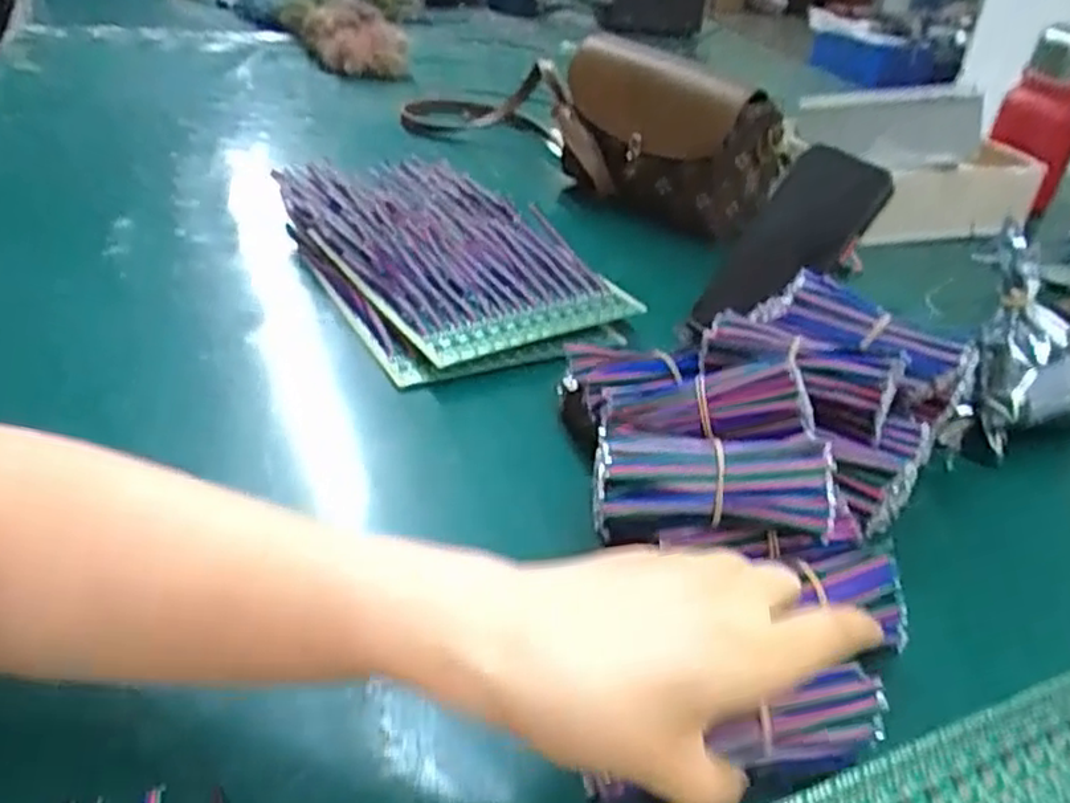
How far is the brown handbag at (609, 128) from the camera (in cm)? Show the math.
Endpoints: (408, 104), (742, 225)
Real size: about 31.6 cm
Size in pixels = sqrt((742 - 408)^2 + (225 - 104)^2) = 355 px
Focal length: about 860 px
Distance from the camera = focal length * real size / size in pixels = 860 * 31.6 / 355 = 76.6 cm
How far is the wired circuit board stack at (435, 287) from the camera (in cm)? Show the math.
Endpoints: (272, 172), (645, 310)
Real size: about 29.6 cm
Size in pixels = sqrt((645 - 272)^2 + (310 - 172)^2) = 398 px
Distance from the camera = focal length * real size / size in pixels = 860 * 29.6 / 398 = 64.0 cm
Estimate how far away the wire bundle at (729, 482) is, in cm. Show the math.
Endpoints: (593, 488), (836, 488)
Real size: about 10.7 cm
Size in pixels = 836 - 593 = 243 px
Distance from the camera = focal length * real size / size in pixels = 860 * 10.7 / 243 = 37.9 cm
